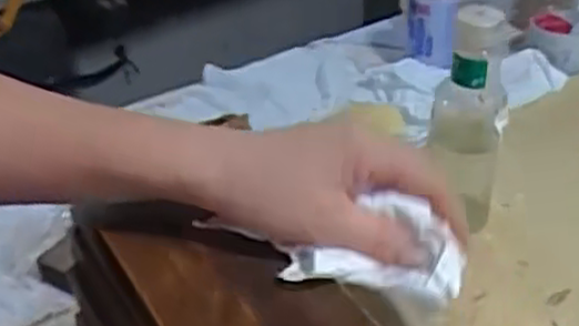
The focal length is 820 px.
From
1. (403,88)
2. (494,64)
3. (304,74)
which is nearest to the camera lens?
(494,64)

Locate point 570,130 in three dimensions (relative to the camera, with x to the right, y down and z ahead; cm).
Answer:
(31.9, -3.7, 92.7)

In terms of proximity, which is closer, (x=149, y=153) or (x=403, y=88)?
(x=149, y=153)

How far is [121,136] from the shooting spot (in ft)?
1.322

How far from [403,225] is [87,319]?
207 mm

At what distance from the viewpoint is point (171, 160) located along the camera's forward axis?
39.9 centimetres

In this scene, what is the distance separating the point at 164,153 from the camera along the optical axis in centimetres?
40.0

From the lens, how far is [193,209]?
42.3cm

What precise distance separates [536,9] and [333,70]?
0.894 feet

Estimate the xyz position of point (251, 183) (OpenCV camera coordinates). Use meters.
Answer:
(-0.018, 0.010, 0.383)

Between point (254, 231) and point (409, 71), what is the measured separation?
61.0cm

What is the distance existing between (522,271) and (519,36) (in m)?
0.406

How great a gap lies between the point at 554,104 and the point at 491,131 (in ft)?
0.869

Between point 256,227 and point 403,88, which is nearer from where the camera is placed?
point 256,227

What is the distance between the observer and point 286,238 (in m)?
0.411

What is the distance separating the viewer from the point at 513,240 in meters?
0.754

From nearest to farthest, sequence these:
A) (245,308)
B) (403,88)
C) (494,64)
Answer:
1. (245,308)
2. (494,64)
3. (403,88)

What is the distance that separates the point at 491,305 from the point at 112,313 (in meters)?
0.343

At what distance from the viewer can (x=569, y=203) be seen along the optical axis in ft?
2.569

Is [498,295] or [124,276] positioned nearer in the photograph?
[124,276]

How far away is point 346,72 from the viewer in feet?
3.537

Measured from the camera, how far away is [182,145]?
1.308 ft

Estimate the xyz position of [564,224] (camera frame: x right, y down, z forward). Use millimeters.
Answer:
(255, 57, 762)
